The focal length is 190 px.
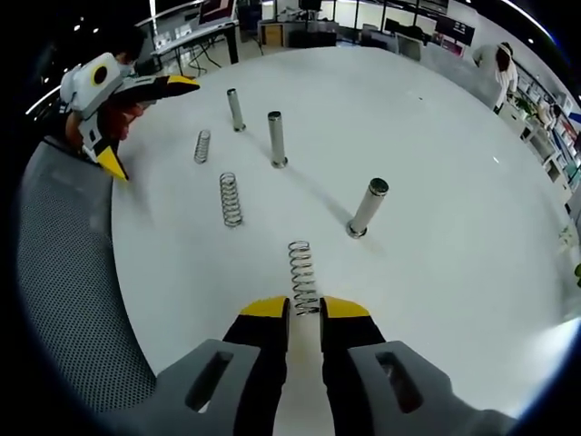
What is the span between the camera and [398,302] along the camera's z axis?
0.385 feet

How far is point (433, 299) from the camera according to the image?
0.377ft

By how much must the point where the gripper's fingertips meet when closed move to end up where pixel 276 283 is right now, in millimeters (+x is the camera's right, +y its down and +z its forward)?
(-19, -13, 4)

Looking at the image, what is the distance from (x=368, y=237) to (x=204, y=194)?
0.155 m

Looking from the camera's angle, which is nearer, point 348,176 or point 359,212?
point 359,212

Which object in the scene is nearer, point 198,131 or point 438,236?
point 438,236

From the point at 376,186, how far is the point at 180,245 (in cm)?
16.1

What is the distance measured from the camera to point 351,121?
9.28 inches

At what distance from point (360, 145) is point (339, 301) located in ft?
0.574

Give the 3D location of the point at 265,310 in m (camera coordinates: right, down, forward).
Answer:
(-0.017, 0.050, 0.091)

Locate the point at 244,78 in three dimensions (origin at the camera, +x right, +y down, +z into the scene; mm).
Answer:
(-122, -315, 351)

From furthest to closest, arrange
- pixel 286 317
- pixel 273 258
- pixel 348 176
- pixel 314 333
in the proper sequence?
pixel 348 176
pixel 273 258
pixel 314 333
pixel 286 317

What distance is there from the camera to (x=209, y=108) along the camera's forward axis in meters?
0.276

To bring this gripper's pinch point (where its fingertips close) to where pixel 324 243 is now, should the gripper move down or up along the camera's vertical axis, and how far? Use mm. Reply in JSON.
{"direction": "up", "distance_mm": 40}

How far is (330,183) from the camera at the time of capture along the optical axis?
176 mm

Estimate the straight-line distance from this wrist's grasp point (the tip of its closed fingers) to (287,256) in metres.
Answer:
0.036

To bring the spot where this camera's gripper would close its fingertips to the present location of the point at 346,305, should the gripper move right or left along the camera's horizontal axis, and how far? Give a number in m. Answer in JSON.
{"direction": "right", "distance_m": 0.022}

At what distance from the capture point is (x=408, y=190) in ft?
0.563

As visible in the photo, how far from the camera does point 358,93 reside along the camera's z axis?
0.295m

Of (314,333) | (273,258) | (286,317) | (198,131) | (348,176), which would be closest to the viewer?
(286,317)

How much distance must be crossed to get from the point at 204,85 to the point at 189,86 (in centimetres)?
24.7

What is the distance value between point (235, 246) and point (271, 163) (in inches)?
3.64

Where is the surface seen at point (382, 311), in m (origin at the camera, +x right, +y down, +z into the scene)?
(0.061, 0.069, 0.116)

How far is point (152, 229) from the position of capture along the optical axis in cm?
15.4

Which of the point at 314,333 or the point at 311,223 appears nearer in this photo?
the point at 314,333

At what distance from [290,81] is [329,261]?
0.360m

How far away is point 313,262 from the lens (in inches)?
5.42
